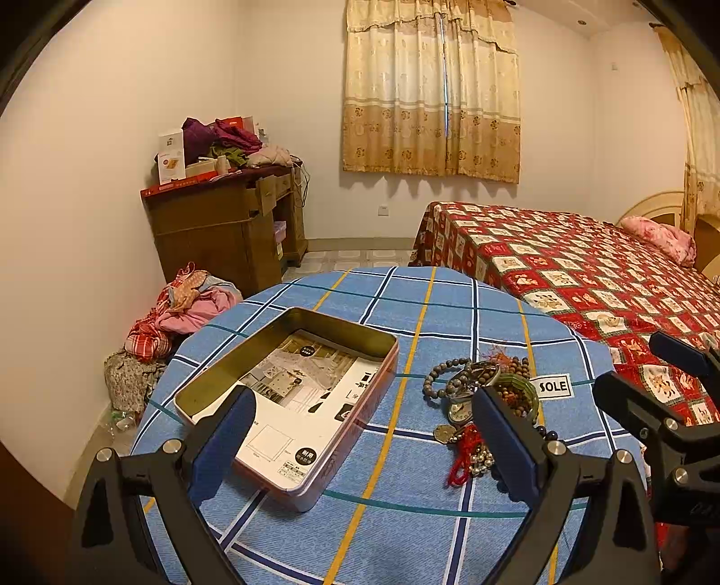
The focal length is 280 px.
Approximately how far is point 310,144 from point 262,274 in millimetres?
1290

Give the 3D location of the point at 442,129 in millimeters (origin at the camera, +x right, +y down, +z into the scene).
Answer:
(616, -1411, 1764)

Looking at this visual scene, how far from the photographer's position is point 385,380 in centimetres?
27.3

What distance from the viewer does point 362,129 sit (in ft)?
5.904

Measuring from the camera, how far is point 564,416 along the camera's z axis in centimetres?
22.3

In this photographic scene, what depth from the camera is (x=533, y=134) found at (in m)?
1.704

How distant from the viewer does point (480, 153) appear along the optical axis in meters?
1.834

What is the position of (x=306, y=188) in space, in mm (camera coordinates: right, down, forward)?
(-467, -1007, 2103)

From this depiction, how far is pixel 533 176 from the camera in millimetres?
1923

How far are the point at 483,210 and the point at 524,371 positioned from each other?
3.654 feet

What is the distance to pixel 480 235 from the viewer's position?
81.4 cm

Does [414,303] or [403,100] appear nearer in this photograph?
[414,303]

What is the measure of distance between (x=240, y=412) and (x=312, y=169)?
2.288m

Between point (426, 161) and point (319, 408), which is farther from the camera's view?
point (426, 161)

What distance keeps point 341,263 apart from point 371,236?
40.4 cm

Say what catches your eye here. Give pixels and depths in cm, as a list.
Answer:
- open tin (351,432): 21.5 cm

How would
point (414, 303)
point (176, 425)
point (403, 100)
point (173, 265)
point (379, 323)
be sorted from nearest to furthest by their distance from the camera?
1. point (176, 425)
2. point (379, 323)
3. point (414, 303)
4. point (173, 265)
5. point (403, 100)

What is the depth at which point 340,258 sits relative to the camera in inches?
87.44
